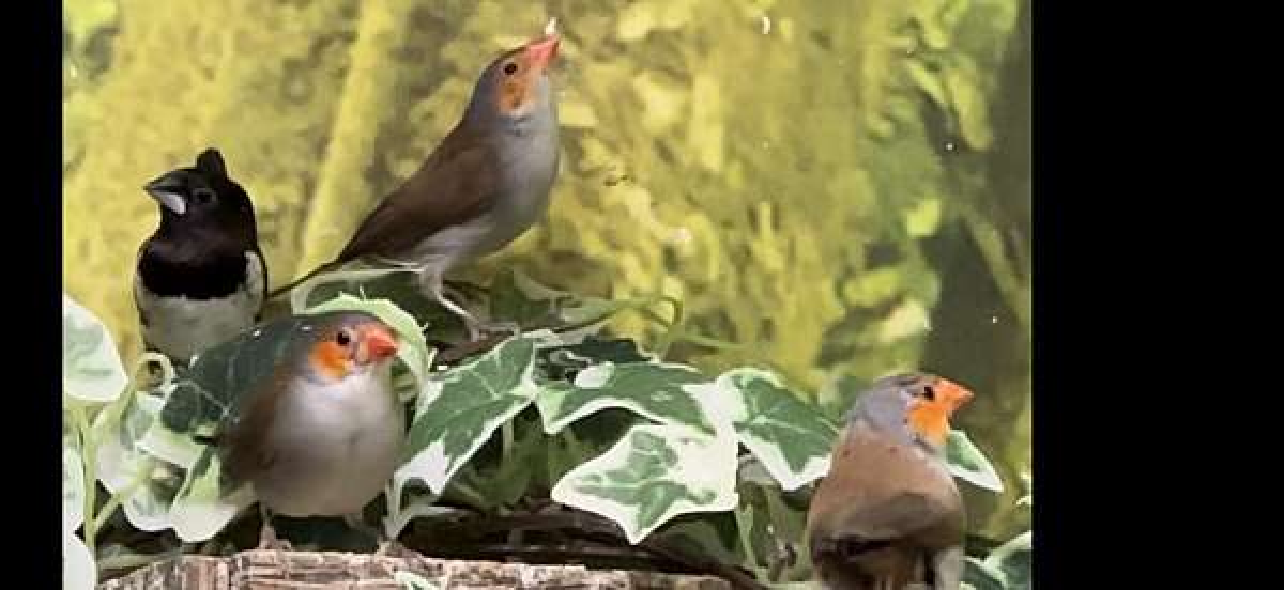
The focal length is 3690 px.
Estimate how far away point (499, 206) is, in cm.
99.1
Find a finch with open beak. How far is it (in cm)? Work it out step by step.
Position in the image: (471, 180)
Edge pixels: (274, 296), (559, 41)
Apparent size = sqrt((559 - 274)**2 + (296 - 41)**2) = 382 px
True size ~ 10.3 cm
Distance from the camera = focal length * true size / apparent size = 3690 * 10.3 / 382 = 99.5 cm
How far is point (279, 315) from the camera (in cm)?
99.2
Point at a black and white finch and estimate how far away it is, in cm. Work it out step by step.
Position in the image: (200, 261)
Edge pixels: (185, 362), (212, 150)
Apparent size = sqrt((212 - 185)**2 + (362 - 150)**2) = 214 px
True size ~ 5.7 cm
Distance from the camera = focal length * true size / apparent size = 3690 * 5.7 / 214 = 98.3 cm
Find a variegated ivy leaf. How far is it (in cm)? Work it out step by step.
Position in the image: (655, 477)
Edge pixels: (553, 499), (735, 462)
Apparent size = sqrt((735 - 553)**2 + (499 - 462)**2) = 186 px
True size ~ 4.9 cm
Distance from the camera = focal length * true size / apparent size = 3690 * 4.9 / 186 = 97.2 cm
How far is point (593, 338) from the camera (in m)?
0.99
